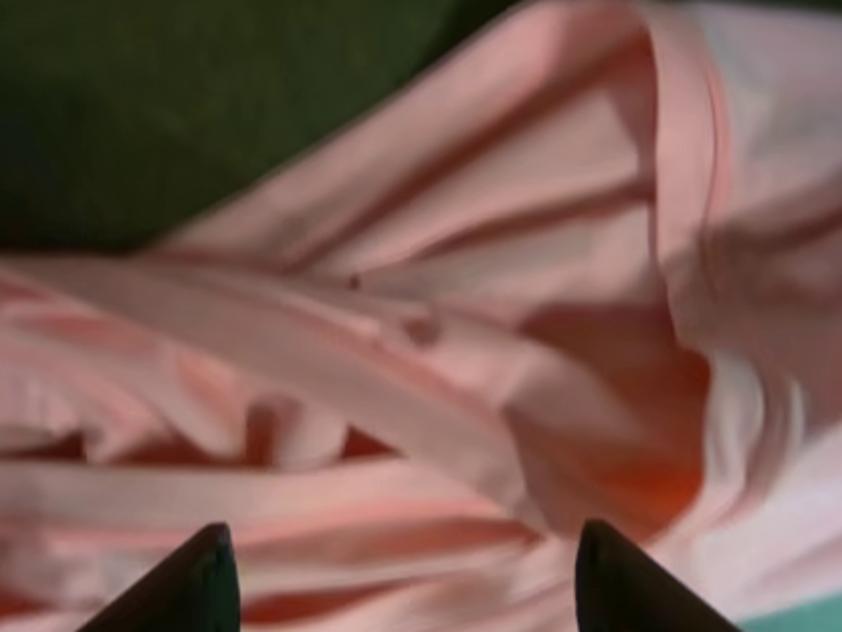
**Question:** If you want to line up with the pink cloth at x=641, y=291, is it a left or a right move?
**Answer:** Right, judging by the image.

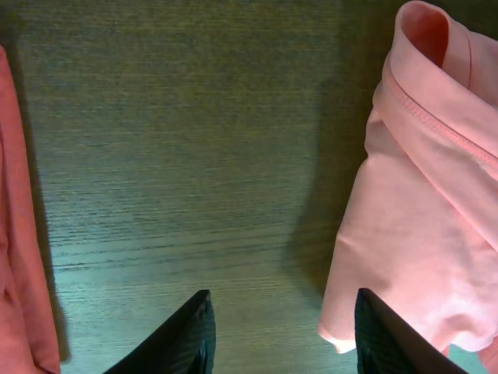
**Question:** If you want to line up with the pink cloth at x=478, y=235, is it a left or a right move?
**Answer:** Right, judging by the image.

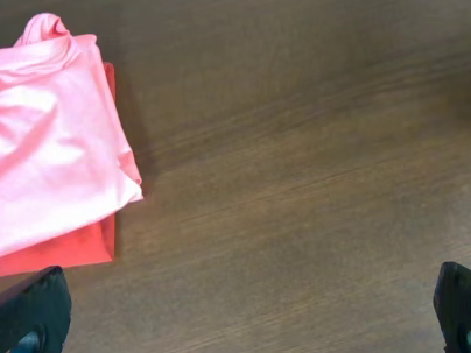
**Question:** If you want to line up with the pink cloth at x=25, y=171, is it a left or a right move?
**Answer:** Left, judging by the image.

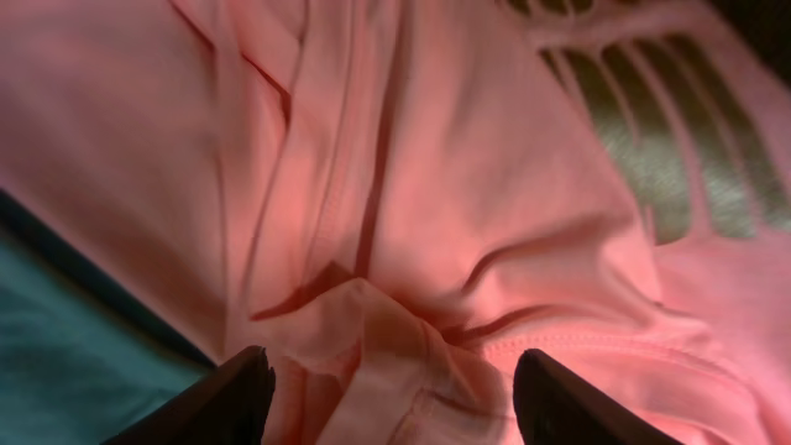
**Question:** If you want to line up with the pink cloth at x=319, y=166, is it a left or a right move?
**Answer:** Left, judging by the image.

